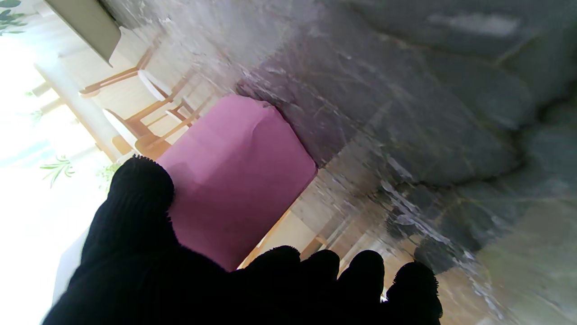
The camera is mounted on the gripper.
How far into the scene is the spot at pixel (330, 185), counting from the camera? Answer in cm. 16 centimetres
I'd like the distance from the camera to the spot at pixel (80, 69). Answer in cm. 62 centimetres
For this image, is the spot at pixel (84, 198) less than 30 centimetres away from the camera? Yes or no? no
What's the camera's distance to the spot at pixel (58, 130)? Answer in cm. 53 centimetres
